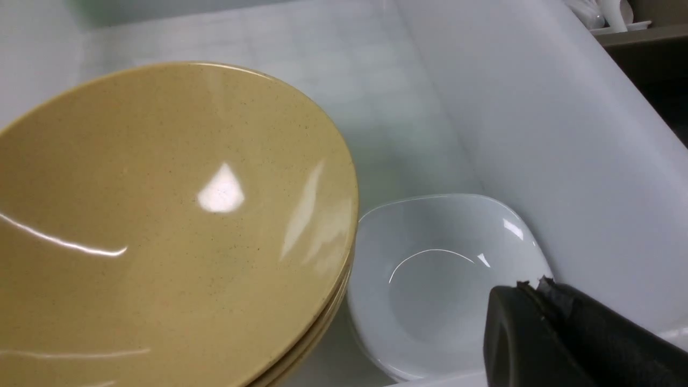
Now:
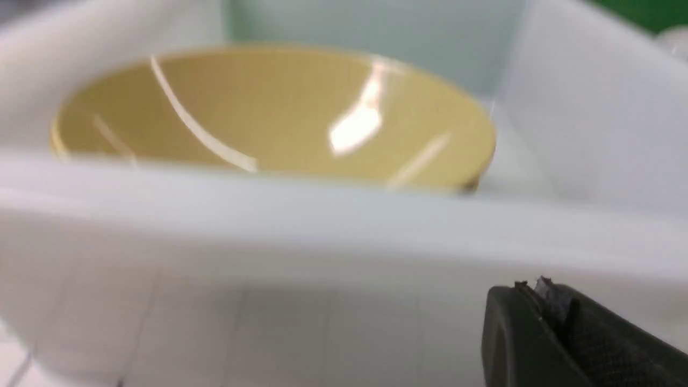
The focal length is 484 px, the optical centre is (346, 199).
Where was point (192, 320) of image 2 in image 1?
out of view
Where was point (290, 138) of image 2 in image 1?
[175, 184]
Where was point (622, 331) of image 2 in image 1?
on the gripper
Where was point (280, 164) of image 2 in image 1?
[173, 215]
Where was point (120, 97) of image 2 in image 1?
out of view
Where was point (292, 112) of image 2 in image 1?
[167, 155]
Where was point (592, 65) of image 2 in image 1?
out of view
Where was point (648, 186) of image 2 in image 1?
[523, 151]
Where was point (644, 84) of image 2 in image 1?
[511, 41]
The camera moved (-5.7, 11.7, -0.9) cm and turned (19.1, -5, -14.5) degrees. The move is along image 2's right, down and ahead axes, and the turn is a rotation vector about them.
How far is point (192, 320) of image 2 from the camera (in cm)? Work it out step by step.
Same point in image 1: out of view, so can't triangulate
Depth ≈ 17.3 cm
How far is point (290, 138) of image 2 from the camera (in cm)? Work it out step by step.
Same point in image 1: (175, 184)
Lens distortion: small
Without the rotation = (175, 184) rotated by (-19.1, 5, 14.5) degrees = (205, 308)
Disparity in y = 308 − 138 = 170 px
Pixels from centre = 308 − 199 = 109 px
Depth = (focal length × move down − pixels from centre × move ahead) / disparity = (484 × 11.7 − 109 × (-0.9)) / 170 = (5662.8 − (-98.1)) / 170 = 5760.9 / 170 = 33.9 cm
